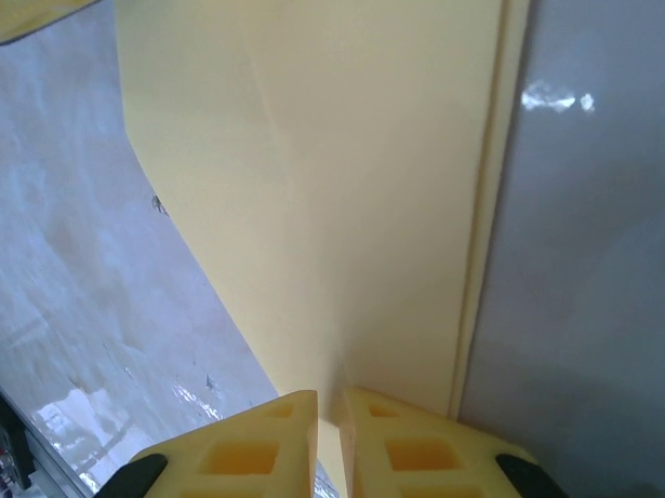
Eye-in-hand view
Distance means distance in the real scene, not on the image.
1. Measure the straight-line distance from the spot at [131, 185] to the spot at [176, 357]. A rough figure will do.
Estimated: 2in.
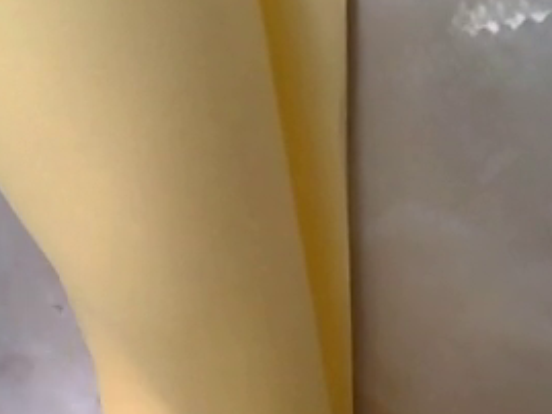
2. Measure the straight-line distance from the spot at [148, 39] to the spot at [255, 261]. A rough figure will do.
Estimated: 1in.
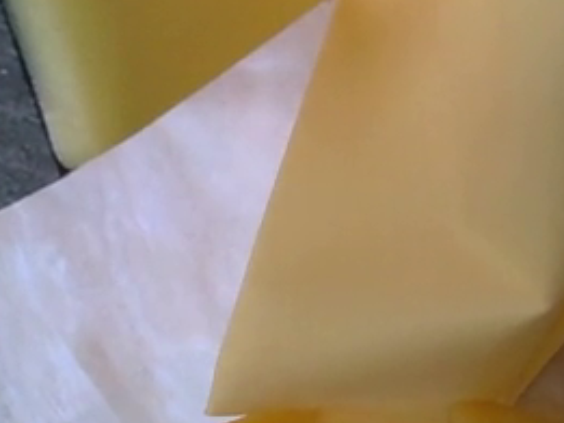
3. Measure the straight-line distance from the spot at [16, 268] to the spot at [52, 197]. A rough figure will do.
Estimated: 2in.
